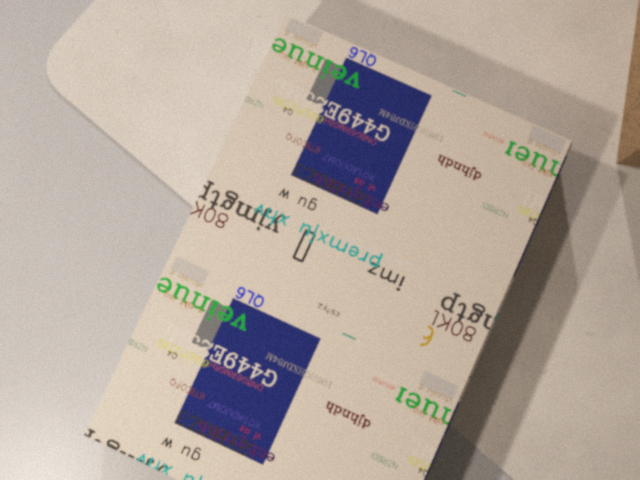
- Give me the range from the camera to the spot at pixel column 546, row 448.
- About 0.413 meters
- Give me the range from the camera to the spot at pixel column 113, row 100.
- About 0.433 meters
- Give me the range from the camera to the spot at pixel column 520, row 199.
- About 0.398 meters
